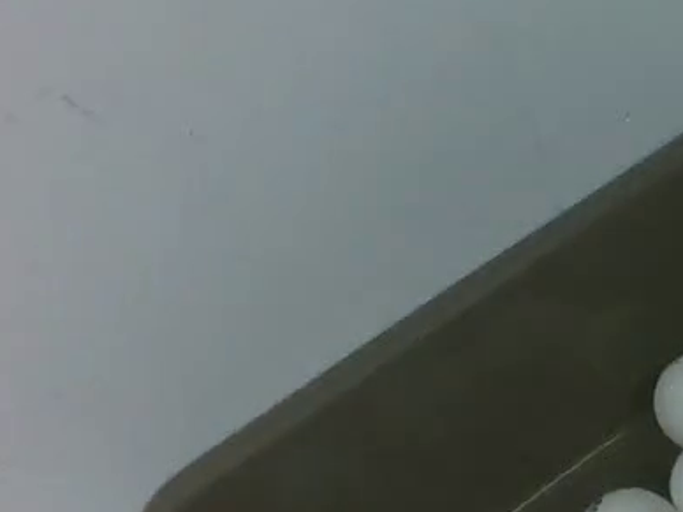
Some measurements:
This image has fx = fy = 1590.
Prompt: Camera distance of point (345, 294), in m? Leave out the unit.
Response: 0.564

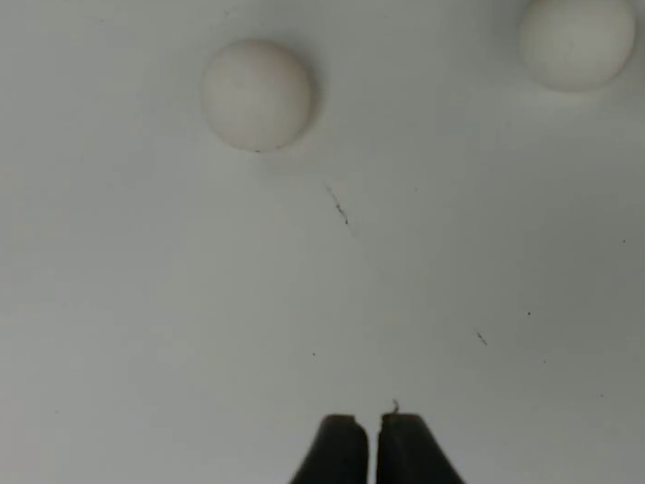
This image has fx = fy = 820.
Prompt: Camera distance of point (272, 104), in m? Leave out the unit.
Response: 0.289

